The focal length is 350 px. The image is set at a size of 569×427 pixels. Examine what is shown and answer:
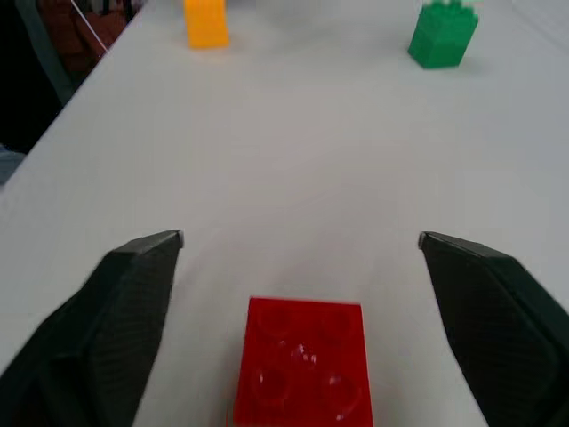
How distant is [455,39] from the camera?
25.5 centimetres

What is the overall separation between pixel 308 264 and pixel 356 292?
0.96 inches

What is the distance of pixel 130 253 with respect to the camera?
0.07 m

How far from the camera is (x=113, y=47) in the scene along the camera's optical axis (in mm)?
276

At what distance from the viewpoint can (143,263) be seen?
0.07 meters

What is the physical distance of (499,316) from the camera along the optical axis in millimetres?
67

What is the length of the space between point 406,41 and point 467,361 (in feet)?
0.95

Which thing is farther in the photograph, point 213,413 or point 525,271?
point 213,413

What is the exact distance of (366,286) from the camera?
5.24 inches

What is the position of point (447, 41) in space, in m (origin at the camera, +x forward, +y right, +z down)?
(0.254, 0.121, -0.124)

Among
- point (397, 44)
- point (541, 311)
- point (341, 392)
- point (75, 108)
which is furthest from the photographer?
point (397, 44)

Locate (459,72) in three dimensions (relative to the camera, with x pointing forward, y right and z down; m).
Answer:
(0.265, 0.135, -0.106)

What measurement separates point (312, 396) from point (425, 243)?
5.1cm

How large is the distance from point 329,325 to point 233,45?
9.98 inches

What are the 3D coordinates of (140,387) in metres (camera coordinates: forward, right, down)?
(0.073, -0.029, 0.036)

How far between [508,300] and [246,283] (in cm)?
9.4

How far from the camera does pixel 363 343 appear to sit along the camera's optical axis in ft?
0.31

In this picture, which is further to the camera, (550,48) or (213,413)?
(550,48)

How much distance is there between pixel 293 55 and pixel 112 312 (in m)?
0.26

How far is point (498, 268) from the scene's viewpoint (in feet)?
0.23

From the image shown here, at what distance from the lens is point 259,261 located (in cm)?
14.8

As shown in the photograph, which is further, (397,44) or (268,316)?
(397,44)

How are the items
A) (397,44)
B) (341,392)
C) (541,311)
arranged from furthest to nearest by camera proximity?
(397,44) > (341,392) > (541,311)
